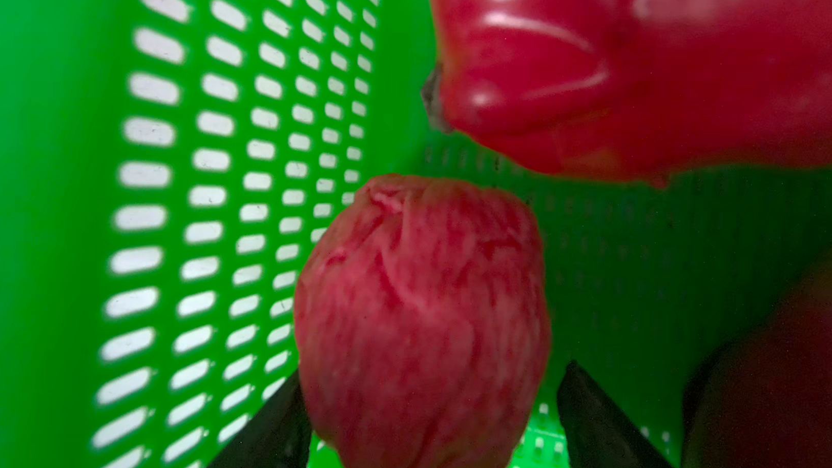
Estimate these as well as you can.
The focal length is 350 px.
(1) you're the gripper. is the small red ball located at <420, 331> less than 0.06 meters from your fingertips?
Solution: Yes
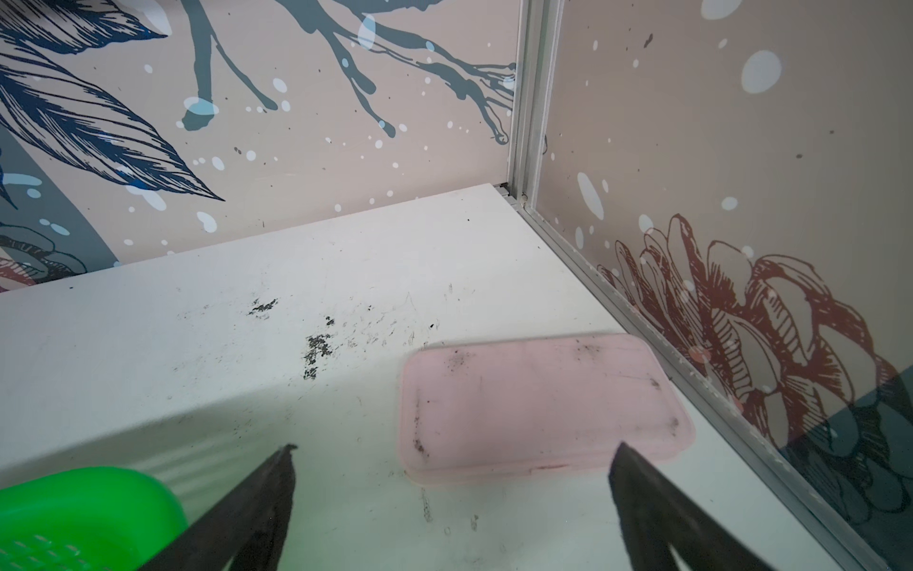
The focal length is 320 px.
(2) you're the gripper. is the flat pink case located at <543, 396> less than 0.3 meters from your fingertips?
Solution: Yes
